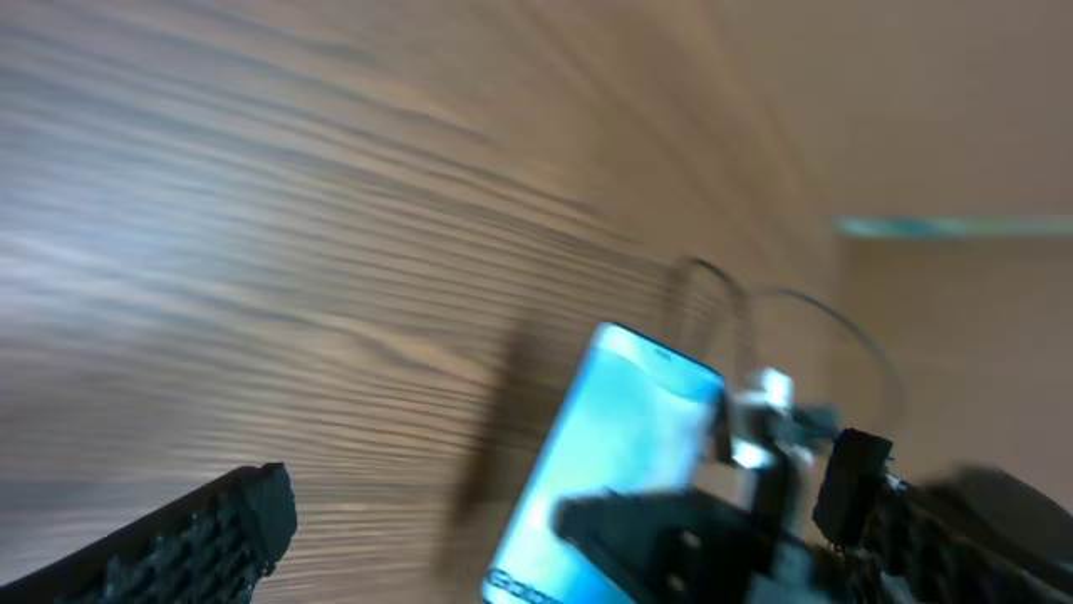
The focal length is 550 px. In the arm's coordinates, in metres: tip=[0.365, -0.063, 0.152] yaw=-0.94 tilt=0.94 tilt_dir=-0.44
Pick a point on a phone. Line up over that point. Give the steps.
Phone: at (624, 445)
Going straight down, the gripper lands at: (195, 374)
Offset right in the image ~ 0.178 m
Offset up in the image ~ -0.053 m
Image right, in the arm's axes = (cos(yaw), sin(yaw)) = (cos(-0.94), sin(-0.94)) = (0.590, -0.808)
Image up, in the arm's axes = (-sin(yaw), cos(yaw)) = (0.808, 0.590)
Move = offset right * image right + offset up * image up = 0.178 * (0.590, -0.808) + (-0.053) * (0.808, 0.590) = (0.062, -0.175) m
Target = tip + move = (0.365, -0.063) + (0.062, -0.175) = (0.427, -0.238) m
Distance to move = sqrt(0.062**2 + (-0.175)**2) = 0.186 m
Already lined up (within 0.02 m)? 0.186 >= 0.02, so no
